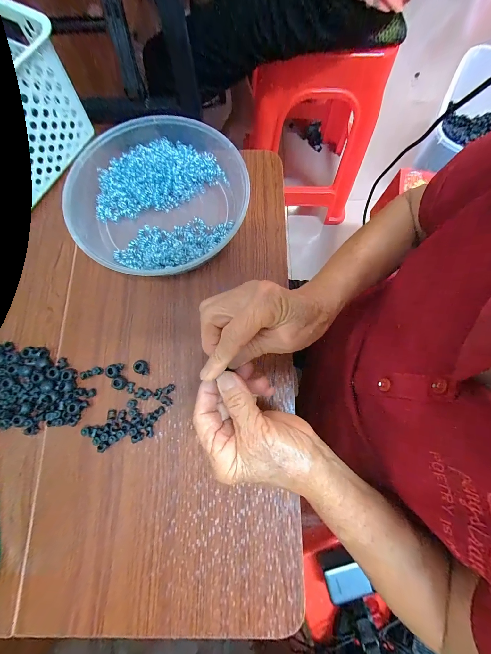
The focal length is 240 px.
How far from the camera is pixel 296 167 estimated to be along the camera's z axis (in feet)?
3.532

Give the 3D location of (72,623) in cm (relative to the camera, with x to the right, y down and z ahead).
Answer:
(-16.9, 28.9, 23.6)

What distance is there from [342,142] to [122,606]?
4.676ft

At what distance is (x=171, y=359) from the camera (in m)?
0.302

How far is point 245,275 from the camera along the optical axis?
1.061 ft

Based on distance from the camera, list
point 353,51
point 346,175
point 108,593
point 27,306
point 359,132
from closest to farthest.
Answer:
point 108,593 < point 27,306 < point 353,51 < point 359,132 < point 346,175

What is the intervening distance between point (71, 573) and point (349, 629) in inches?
18.85

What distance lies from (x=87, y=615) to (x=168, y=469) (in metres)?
0.143

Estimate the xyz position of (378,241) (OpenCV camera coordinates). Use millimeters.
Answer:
(141, -91, 257)

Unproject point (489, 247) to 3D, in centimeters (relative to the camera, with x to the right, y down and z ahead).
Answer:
(17.4, -5.7, 17.3)

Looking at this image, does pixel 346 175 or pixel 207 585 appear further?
pixel 346 175

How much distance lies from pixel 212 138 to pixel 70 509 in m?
0.481

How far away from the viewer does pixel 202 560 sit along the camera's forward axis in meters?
0.252

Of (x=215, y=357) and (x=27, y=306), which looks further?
(x=27, y=306)

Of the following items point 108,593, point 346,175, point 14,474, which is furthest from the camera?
point 346,175

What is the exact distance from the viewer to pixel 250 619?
0.236 meters

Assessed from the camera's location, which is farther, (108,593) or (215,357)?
(108,593)

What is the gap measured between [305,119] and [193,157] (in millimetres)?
1010

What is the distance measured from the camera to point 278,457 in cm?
17.3

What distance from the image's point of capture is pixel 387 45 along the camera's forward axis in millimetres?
512

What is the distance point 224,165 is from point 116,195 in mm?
157

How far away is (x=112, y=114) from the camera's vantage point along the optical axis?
0.455 metres

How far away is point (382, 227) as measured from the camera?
0.268 metres
